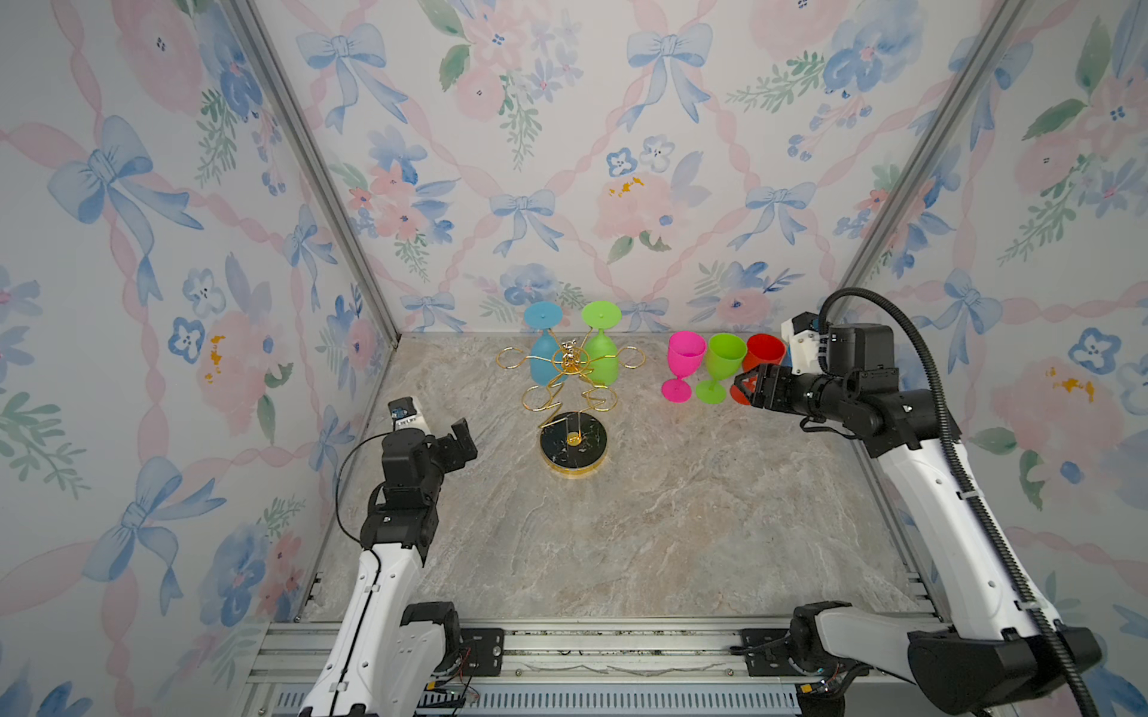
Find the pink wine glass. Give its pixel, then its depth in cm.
(686, 352), 101.1 cm
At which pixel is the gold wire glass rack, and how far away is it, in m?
(573, 443), 1.000 m
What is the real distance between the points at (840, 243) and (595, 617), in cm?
98.1
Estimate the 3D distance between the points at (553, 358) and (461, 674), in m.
0.544
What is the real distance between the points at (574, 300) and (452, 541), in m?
0.657
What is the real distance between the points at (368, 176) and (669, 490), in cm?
91.2
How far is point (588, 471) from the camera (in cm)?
97.0
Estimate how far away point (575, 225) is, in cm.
102.4
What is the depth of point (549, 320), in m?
0.838
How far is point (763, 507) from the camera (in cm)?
92.7
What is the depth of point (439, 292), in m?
1.157
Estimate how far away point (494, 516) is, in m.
0.912
